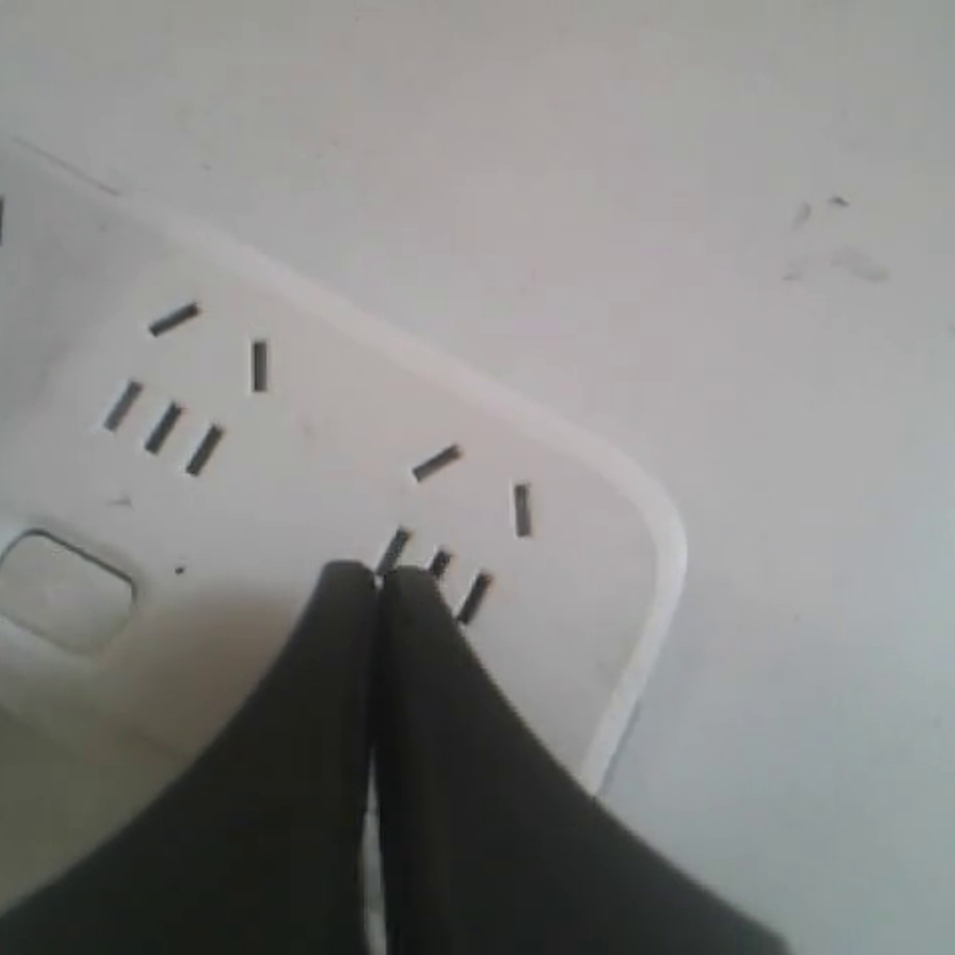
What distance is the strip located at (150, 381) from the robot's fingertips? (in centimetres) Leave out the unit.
5.4
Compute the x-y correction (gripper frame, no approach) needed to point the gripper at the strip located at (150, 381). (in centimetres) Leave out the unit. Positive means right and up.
-3.2, 3.0
